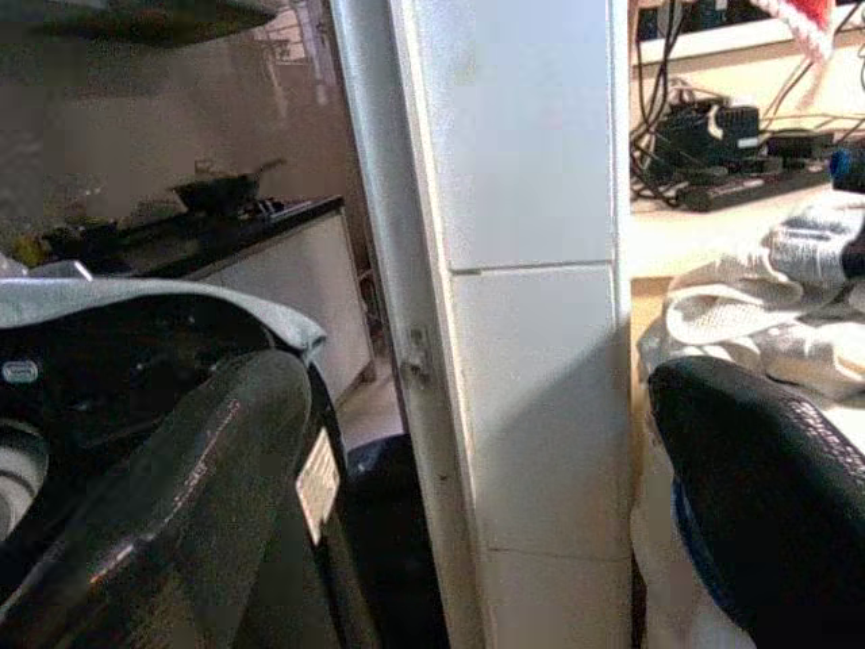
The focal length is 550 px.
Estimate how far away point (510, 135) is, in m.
0.353
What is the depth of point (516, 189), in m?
0.367
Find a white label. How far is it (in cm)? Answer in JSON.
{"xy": [316, 486], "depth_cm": 34.1}
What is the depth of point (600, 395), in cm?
41.9
